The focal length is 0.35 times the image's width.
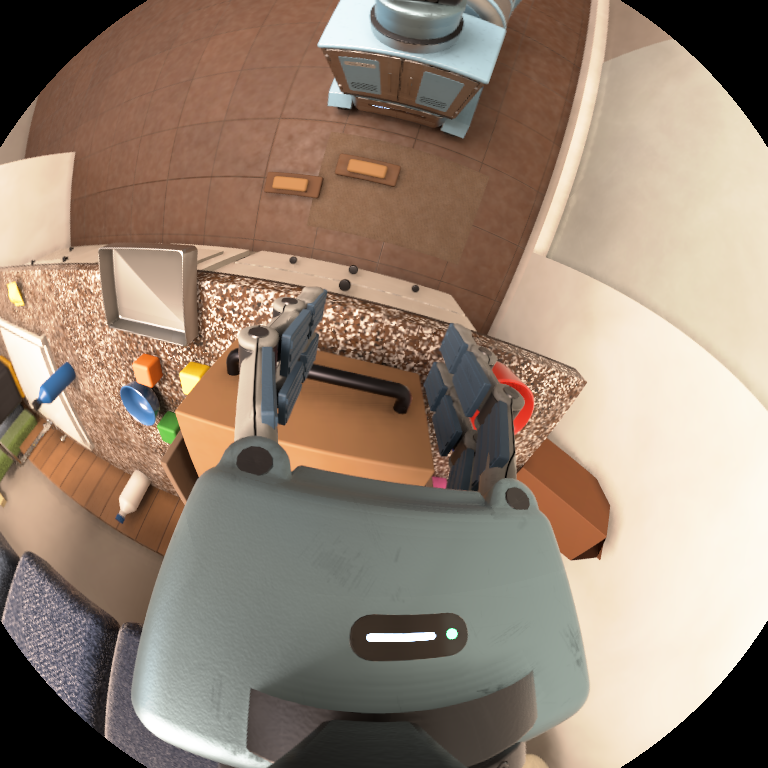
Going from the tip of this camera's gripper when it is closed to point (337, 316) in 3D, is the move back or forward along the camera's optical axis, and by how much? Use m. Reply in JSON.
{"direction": "forward", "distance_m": 0.184}

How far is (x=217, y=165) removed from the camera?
2.628 ft

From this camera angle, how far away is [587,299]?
0.665 meters

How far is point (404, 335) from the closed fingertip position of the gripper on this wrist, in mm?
206

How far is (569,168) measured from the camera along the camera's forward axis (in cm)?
73.2

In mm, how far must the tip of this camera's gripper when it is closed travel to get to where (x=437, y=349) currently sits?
225

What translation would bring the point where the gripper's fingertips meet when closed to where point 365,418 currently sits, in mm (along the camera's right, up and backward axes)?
(-15, -49, -108)

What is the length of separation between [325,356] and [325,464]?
0.146m

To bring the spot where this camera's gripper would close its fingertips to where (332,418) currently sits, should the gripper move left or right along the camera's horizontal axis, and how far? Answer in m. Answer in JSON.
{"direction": "left", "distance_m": 0.045}

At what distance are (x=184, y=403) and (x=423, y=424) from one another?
0.233 m

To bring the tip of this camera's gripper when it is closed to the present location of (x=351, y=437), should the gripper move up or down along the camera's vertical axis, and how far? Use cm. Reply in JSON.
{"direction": "down", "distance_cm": 6.3}

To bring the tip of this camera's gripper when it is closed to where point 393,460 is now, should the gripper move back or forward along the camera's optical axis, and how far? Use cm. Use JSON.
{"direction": "forward", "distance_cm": 7.6}

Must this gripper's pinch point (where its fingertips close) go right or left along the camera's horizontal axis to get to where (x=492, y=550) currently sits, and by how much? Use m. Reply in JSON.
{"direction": "right", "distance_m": 0.024}

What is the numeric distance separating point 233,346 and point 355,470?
0.673ft

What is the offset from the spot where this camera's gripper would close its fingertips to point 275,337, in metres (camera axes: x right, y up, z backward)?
(-0.035, 0.000, 0.060)

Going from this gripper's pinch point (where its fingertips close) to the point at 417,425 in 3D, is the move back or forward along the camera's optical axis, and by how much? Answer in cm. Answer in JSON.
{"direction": "forward", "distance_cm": 12.0}

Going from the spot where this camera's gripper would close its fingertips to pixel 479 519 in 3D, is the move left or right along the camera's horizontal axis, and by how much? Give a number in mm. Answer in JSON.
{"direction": "right", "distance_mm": 23}

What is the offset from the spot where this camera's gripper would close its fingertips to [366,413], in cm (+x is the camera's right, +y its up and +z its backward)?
(-1.4, -4.5, -11.4)

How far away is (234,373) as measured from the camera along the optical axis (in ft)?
0.814

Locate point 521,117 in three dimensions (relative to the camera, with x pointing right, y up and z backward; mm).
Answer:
(610, 1183, -672)
